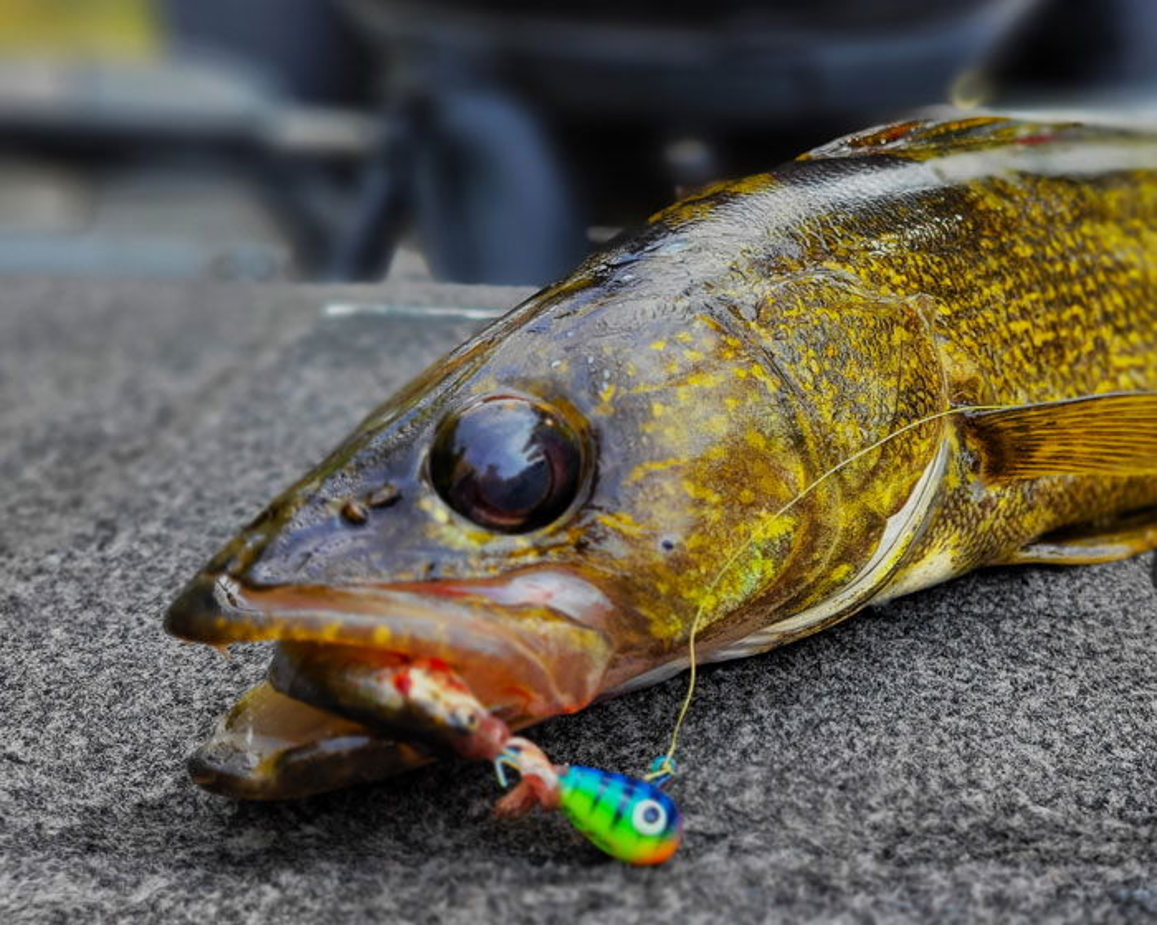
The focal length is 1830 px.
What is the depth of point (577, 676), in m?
0.243
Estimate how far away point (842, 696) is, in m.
0.281
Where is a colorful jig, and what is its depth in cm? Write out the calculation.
Pixel: (595, 803)
Edge pixels: (495, 762), (680, 838)
Span in the image = sqrt((680 - 495)**2 + (838 - 762)**2) = 200 px
Physical span ~ 2.6 cm
Depth = focal length * physical span / span in the image = 1830 * 2.6 / 200 = 23.8 cm
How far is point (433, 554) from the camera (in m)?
0.238
